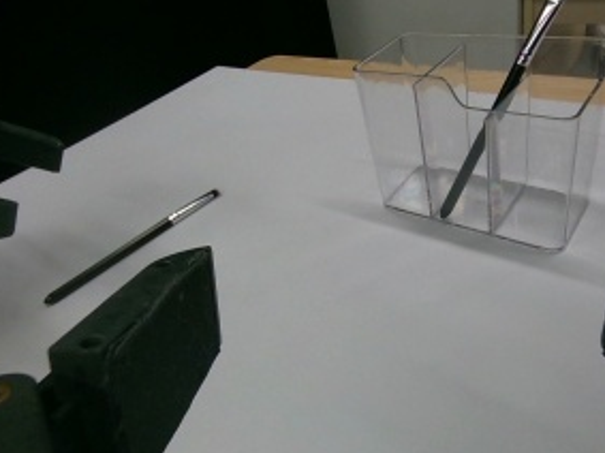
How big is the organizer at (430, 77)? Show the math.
Actual span ≈ 12.8 cm
Edges: (371, 139), (595, 144)
Apparent span = √((595 - 371)² + (144 - 139)²) = 224 px
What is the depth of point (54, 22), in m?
1.141
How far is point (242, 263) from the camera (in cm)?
31.3
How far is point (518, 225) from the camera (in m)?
0.268
